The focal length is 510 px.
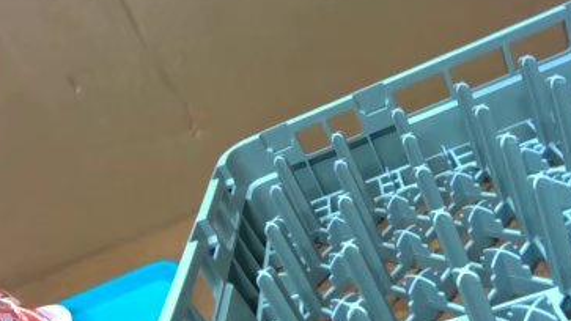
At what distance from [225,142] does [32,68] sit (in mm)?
236

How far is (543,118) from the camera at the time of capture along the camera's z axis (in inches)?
16.29

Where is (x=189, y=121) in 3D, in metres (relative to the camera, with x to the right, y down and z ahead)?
(-0.114, -0.045, 0.610)

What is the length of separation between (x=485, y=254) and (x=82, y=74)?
1.556ft

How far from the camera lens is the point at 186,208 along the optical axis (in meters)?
0.659

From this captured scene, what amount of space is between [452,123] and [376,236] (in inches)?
5.25

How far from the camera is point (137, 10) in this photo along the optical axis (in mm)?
557

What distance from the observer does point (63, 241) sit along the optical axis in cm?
68.5

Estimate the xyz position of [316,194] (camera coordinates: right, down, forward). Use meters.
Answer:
(0.031, 0.034, 0.501)

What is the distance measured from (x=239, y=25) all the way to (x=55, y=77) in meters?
0.223

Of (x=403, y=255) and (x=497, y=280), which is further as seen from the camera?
(x=403, y=255)

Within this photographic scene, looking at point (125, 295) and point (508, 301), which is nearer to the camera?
point (508, 301)

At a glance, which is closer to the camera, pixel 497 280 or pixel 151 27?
pixel 497 280

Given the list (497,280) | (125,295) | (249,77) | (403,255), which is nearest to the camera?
(497,280)

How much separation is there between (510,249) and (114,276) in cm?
46.1

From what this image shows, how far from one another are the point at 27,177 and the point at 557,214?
0.603 metres

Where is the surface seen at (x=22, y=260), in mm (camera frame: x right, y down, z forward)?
(-366, 140, 701)

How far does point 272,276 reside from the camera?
29.7 centimetres

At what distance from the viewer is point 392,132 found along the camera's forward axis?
18.61 inches

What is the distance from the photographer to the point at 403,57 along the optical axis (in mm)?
575

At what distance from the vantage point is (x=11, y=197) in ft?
2.159

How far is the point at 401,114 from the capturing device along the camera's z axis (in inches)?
17.83

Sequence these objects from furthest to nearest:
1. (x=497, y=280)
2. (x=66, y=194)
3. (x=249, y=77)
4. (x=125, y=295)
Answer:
(x=66, y=194) → (x=249, y=77) → (x=125, y=295) → (x=497, y=280)
